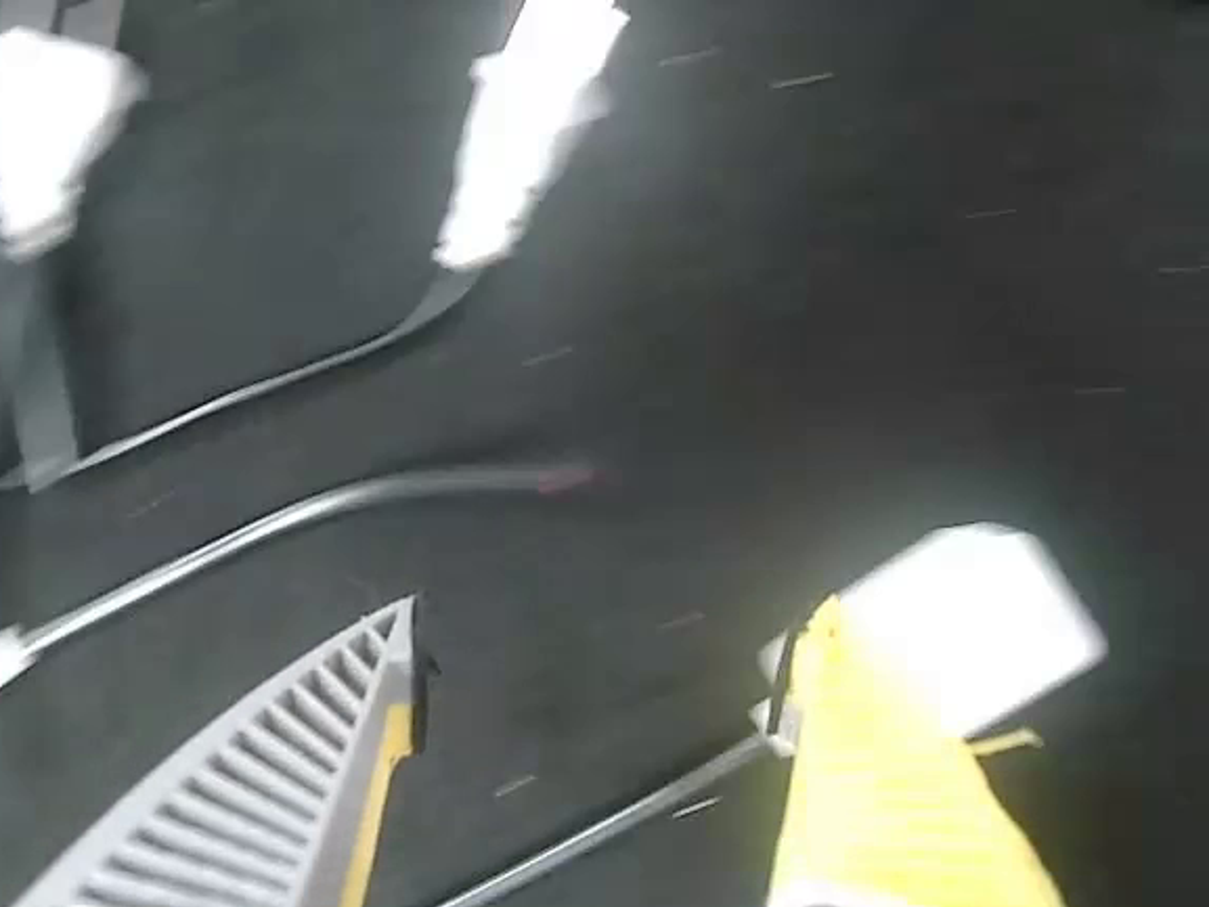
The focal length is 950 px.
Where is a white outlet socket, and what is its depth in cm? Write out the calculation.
Pixel: (969, 616)
Edges: (921, 540), (1028, 703)
Size in the image = √((1028 − 921)² + (703 − 540)²) = 195 px
Physical size ≈ 3.9 cm
Distance = focal length × physical size ÷ size in the image = 950 × 3.9 ÷ 195 = 19.0 cm
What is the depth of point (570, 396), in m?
0.20
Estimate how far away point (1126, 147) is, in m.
0.20
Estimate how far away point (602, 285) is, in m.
0.20
